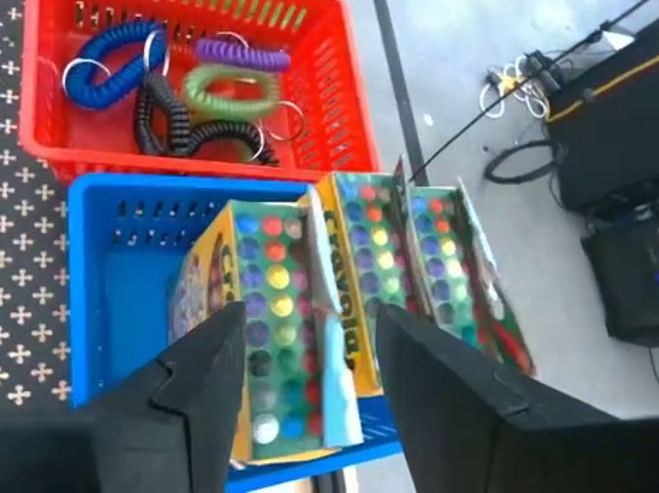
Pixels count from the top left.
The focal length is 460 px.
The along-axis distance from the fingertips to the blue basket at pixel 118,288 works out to 9.1 centimetres.
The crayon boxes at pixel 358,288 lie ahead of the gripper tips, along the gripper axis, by 3.3 centimetres.
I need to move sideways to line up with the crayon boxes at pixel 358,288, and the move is 1.5 centimetres to the right.
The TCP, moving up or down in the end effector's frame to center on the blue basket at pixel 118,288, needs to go 3.7 centimetres down.
